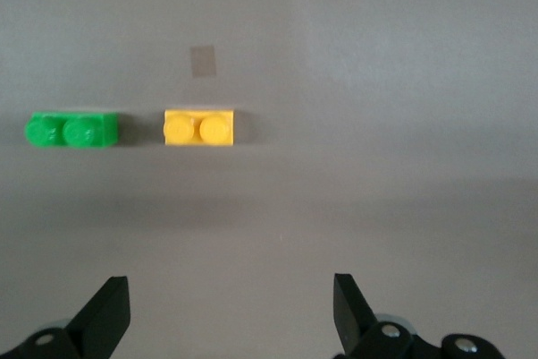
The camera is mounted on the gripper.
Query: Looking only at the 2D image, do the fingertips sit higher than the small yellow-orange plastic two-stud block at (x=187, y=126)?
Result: no
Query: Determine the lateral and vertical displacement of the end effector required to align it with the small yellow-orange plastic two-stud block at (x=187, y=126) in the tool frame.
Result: left 1.9 inches / up 2.8 inches
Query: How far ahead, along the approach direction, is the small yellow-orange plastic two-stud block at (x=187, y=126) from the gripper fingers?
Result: 5.7 inches
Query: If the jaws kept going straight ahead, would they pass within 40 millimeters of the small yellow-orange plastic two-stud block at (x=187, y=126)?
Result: no
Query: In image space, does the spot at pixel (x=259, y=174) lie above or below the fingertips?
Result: above
